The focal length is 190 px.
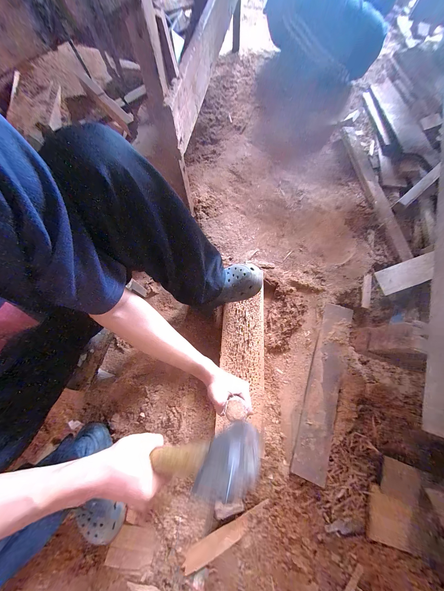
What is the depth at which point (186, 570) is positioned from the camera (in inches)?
18.41

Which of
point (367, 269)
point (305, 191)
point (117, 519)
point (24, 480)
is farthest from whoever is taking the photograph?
point (305, 191)

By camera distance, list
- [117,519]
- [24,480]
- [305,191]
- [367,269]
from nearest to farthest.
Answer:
[24,480] → [117,519] → [367,269] → [305,191]

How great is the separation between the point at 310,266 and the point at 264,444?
0.564 meters

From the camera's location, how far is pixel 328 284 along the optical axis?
2.180 feet

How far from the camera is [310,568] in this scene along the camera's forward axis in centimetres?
47.3

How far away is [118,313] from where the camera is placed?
0.312 metres

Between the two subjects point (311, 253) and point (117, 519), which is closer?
point (117, 519)

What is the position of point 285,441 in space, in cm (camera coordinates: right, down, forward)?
(17.3, 39.6, 52.7)

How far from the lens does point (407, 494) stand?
19.10 inches

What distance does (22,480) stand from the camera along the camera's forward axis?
0.223 m

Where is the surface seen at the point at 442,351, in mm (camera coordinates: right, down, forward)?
(396, 101, 348)

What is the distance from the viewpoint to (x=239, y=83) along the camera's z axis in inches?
39.20

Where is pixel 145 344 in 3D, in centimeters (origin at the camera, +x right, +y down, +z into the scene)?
(-13.7, 8.9, 34.8)

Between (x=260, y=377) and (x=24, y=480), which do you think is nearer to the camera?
(x=24, y=480)

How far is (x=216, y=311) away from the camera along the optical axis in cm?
63.9

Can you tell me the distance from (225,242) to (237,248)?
51 millimetres

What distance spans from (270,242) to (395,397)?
598mm

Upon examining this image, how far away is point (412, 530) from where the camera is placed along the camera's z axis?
46.1 centimetres

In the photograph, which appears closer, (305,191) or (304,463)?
(304,463)

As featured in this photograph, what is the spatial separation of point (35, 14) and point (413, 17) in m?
2.012

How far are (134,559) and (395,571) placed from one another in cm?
61.8

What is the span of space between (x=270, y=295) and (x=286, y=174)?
560 millimetres
